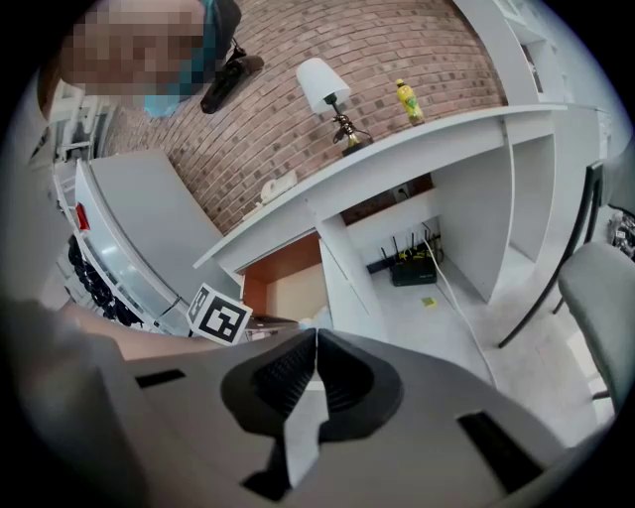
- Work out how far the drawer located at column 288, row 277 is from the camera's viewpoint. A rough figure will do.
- about 48 centimeters
